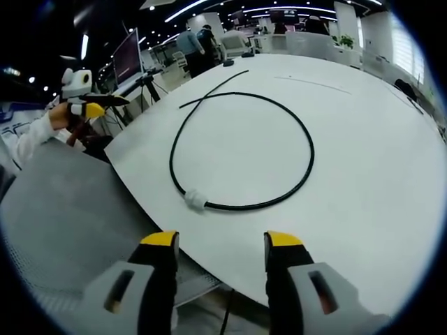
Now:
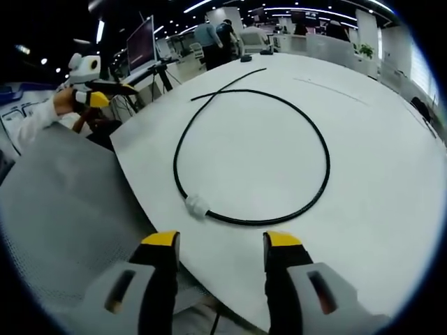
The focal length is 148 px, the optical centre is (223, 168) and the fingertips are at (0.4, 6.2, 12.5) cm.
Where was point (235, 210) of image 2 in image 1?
[231, 199]
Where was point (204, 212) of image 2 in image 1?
[203, 204]
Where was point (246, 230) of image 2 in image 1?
[243, 216]
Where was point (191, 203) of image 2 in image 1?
[189, 197]
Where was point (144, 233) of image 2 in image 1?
[145, 233]
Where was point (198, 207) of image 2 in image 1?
[197, 199]
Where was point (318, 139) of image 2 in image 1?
[302, 131]
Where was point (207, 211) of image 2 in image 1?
[205, 202]
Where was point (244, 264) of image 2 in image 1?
[244, 253]
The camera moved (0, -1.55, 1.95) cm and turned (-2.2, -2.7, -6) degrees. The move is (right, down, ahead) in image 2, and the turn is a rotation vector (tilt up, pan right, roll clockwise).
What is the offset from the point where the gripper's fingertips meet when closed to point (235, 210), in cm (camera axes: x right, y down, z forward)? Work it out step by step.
Same point in image 1: (231, 199)
Lens distortion: small
Corrected for the turn = (231, 199) rotated by (2.2, 2.7, 6) degrees = (235, 194)
Shift in y = 194 − 210 = -16 px
Pixels from centre = 194 − 168 = 26 px
Depth = (focal length × move down − pixels from centre × move ahead) ÷ shift = (148 × (-1.55) − 26 × 1.95) ÷ (-16) = (-229.4 − 50.7) ÷ (-16) = -280.1 ÷ (-16) = 17.5 cm
Right of the camera ≈ 1.5 cm
Down from the camera ≈ 5.2 cm
Offset = (right, down, depth) − fingertips = (1.5, 5.2, 17.5) − (0.4, 6.2, 12.5) = (1.1, -1.0, 5.0) cm
Between the fingers? no
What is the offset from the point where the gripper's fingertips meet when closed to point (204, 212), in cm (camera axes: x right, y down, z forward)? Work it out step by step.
Same point in image 1: (203, 204)
Lens distortion: small
Corrected for the turn = (203, 204) rotated by (2.2, 2.7, 6) degrees = (207, 196)
Shift in y = 196 − 212 = -16 px
Pixels from centre = 196 − 168 = 28 px
Depth = (focal length × move down − pixels from centre × move ahead) ÷ shift = (148 × (-1.55) − 28 × 1.95) ÷ (-16) = (-229.4 − 54.6) ÷ (-16) = -284 ÷ (-16) = 17.8 cm
Right of the camera ≈ -2.4 cm
Down from the camera ≈ 5.5 cm
Offset = (right, down, depth) − fingertips = (-2.4, 5.5, 17.8) − (0.4, 6.2, 12.5) = (-2.8, -0.7, 5.3) cm
Between the fingers? no
